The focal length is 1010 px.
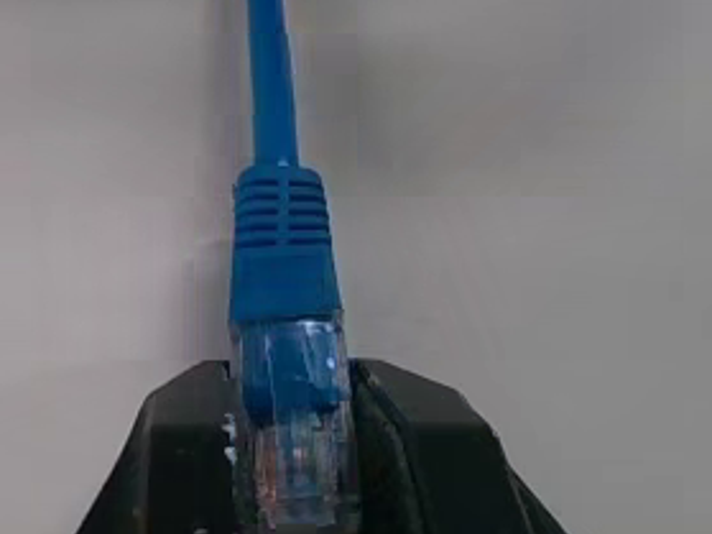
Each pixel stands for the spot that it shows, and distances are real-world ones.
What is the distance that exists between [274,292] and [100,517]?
1.18 inches

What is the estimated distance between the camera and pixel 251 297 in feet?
0.309

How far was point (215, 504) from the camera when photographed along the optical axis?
70mm

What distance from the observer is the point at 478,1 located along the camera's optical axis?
0.419ft

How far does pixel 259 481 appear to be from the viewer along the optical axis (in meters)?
0.088

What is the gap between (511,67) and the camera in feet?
0.408

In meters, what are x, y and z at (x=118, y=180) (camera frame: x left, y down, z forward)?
(0.027, -0.010, 0.114)

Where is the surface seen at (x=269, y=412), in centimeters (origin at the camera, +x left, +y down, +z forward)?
(0.8, 1.3, 9.0)

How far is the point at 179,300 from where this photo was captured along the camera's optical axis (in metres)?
0.109

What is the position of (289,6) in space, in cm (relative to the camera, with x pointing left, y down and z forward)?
(0.8, -3.2, 12.5)

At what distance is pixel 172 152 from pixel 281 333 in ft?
0.110

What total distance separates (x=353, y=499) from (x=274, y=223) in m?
0.028

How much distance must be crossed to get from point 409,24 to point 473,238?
29 millimetres

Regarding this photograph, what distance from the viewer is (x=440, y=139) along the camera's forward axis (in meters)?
0.119

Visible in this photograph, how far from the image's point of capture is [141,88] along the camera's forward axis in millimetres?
119

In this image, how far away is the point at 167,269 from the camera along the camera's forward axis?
110mm
